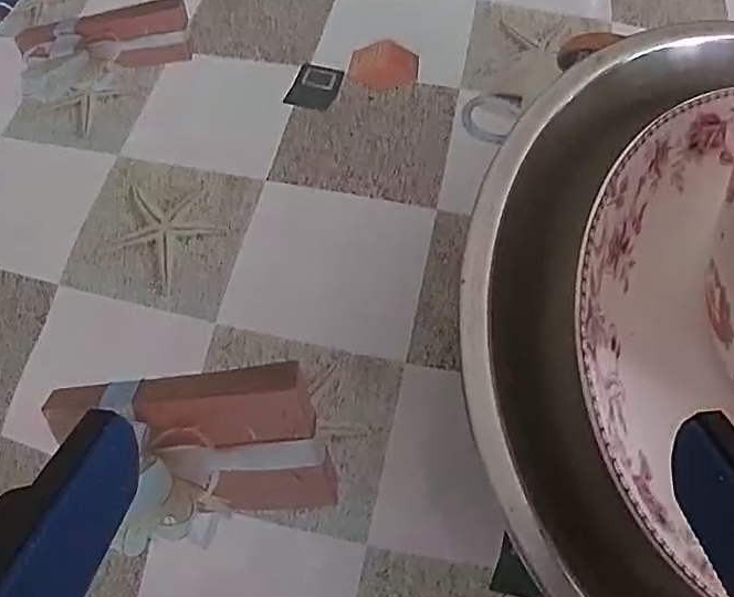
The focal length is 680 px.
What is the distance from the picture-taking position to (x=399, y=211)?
250mm

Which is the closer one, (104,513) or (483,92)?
(104,513)

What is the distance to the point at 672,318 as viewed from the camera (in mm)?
191

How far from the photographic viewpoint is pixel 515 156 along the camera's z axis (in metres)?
0.181

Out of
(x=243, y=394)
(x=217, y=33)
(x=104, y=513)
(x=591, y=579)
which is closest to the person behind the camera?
(x=104, y=513)

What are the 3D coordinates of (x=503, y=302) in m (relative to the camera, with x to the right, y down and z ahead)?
(0.034, 0.001, 0.167)

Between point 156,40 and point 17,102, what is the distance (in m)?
0.075

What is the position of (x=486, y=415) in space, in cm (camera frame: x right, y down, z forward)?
(2.7, 2.7, 15.3)

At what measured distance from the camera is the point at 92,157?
26.7 centimetres

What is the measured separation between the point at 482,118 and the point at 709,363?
13.7 cm

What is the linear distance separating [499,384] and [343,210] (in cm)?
11.7

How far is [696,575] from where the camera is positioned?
0.445ft

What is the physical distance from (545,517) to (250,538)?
0.098m

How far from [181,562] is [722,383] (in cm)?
17.4

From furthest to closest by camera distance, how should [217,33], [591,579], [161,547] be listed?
[217,33], [161,547], [591,579]

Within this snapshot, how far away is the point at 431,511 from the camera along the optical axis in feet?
0.666

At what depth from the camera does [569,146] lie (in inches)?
7.37

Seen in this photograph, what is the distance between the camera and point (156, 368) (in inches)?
8.91

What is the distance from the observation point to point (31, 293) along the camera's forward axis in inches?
9.44

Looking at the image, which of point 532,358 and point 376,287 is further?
point 376,287

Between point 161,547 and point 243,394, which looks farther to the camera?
point 243,394

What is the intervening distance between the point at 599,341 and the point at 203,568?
0.446ft

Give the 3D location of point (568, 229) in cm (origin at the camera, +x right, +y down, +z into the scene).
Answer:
(5.4, -1.8, 17.7)
